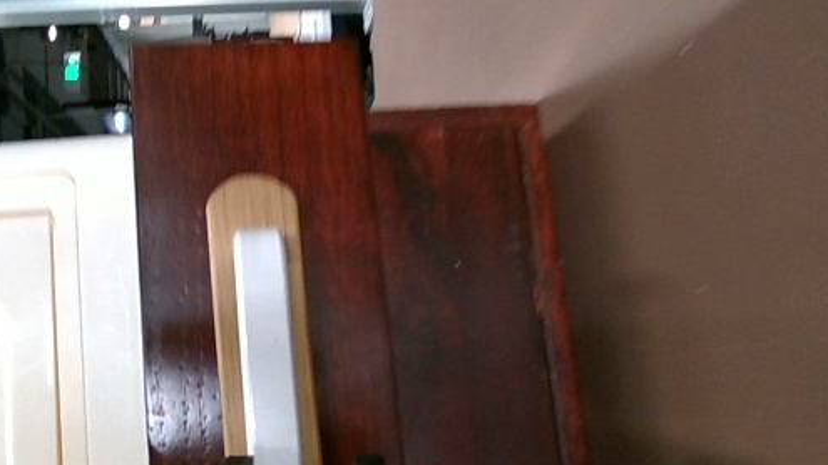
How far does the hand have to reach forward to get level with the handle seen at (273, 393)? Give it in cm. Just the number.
1.8
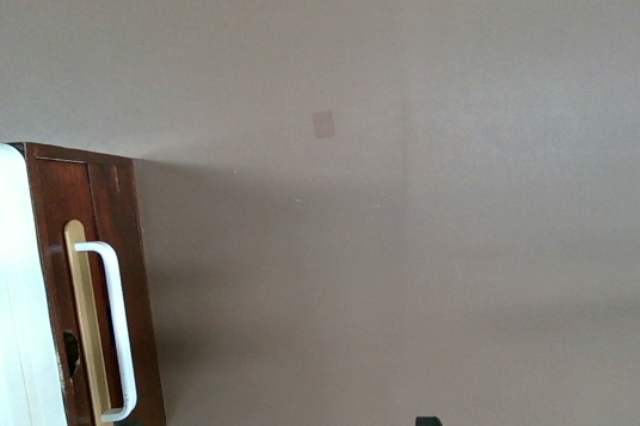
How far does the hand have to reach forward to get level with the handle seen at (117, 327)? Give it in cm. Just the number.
25.4
